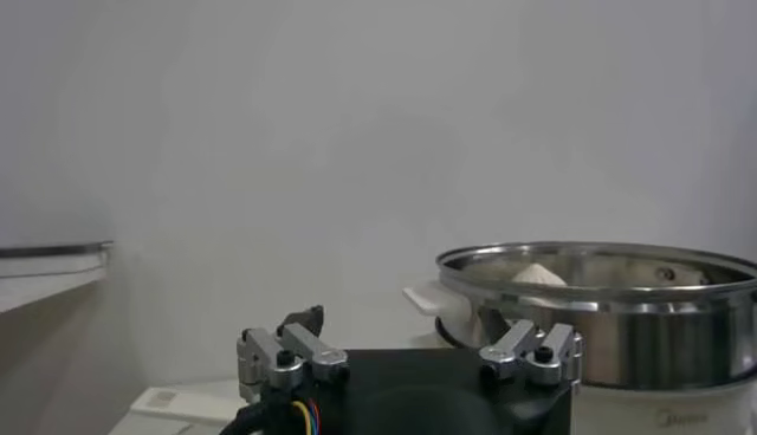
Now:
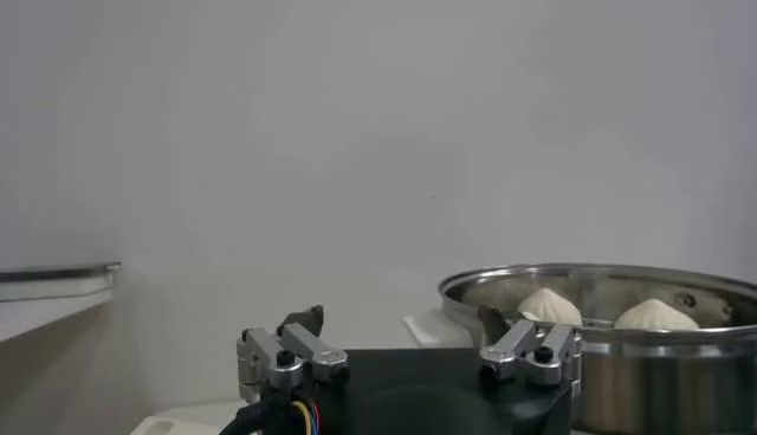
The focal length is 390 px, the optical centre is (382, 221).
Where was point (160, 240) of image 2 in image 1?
[154, 218]
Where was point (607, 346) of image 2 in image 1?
[595, 305]
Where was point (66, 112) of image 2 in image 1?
[57, 88]
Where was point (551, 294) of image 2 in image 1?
[542, 270]
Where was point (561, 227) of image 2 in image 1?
[549, 210]
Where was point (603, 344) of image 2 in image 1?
[592, 303]
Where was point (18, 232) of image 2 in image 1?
[7, 209]
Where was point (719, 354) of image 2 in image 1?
[695, 310]
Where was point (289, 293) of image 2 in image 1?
[283, 272]
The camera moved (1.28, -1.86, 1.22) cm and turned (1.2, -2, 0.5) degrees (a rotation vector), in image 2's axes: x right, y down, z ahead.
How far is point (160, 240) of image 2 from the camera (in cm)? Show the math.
Match in image 1: (154, 218)
Lens distortion: small
Without the rotation = (154, 218) rotated by (-1.2, 2, -0.5) degrees = (172, 228)
Shift in x = 172 - 160 = 12 px
Pixels from centre = 172 - 382 = -210 px
Depth = (focal length · move right - pixels from centre · move ahead) / shift = (390 · 1.28 - (-210) · 1.22) / 12 = (499.2 - (-256.2)) / 12 = 755.4 / 12 = 62.9 cm
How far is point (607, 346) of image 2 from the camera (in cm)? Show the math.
Match in image 1: (595, 305)
Lens distortion: small
Without the rotation = (595, 305) rotated by (-1.2, 2, -0.5) degrees = (615, 313)
Shift in y = 313 - 346 = -33 px
Pixels from centre = 313 - 221 = 92 px
Depth = (focal length · move down - pixels from centre · move ahead) / shift = (390 · (-1.86) - 92 · 1.22) / (-33) = (-725.4 - 112.24) / (-33) = -837.64 / (-33) = 25.4 cm
